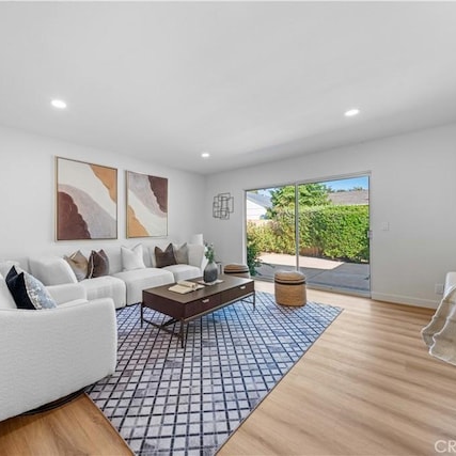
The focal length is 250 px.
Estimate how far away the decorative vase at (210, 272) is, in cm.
293.6
